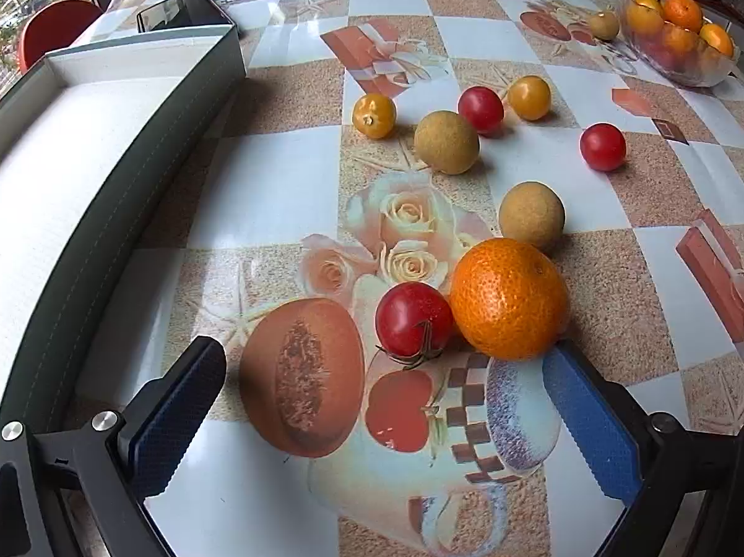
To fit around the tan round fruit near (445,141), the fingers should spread 0.027 meters.
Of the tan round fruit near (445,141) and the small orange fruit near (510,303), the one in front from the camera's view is the small orange fruit.
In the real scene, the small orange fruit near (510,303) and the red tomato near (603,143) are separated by 0.104 meters, point to point.
